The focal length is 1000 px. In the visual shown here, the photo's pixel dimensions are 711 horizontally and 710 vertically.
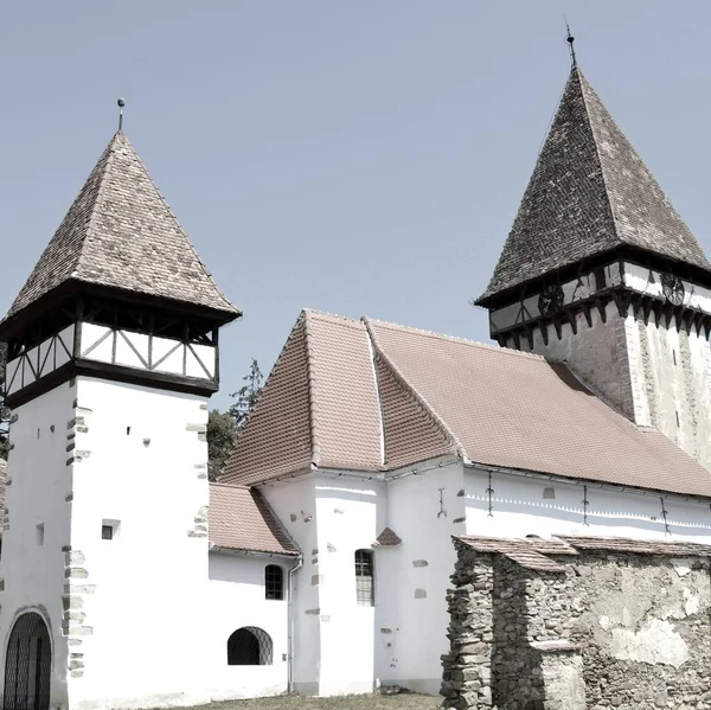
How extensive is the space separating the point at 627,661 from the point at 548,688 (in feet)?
9.35

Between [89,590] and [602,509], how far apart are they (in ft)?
40.4

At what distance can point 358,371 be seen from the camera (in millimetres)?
25219

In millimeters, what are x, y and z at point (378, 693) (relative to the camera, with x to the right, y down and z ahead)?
(492, 7213, 21234)

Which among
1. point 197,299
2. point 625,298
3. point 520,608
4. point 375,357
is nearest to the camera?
point 520,608

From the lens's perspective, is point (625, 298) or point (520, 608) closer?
point (520, 608)

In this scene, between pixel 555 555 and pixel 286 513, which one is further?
pixel 286 513

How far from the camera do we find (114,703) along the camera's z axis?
1828 cm

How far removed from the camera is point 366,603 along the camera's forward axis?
22344 mm

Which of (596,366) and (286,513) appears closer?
(286,513)

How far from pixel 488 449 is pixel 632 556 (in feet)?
13.1

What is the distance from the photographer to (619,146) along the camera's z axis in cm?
3609

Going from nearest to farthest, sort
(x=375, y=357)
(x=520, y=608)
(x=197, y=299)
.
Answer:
(x=520, y=608) < (x=197, y=299) < (x=375, y=357)

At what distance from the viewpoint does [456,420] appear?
923 inches

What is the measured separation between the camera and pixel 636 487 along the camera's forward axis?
2469 cm

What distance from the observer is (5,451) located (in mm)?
43750

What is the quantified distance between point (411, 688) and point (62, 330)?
419 inches

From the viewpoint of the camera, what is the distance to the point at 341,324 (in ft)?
85.9

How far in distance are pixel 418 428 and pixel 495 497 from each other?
8.05 ft

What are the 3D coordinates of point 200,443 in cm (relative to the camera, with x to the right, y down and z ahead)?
(-330, 189, 2127)

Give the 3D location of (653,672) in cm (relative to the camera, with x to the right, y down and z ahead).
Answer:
(583, 621, 1952)

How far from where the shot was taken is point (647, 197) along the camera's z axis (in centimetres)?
3466

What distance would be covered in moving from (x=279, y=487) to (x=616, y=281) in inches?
537
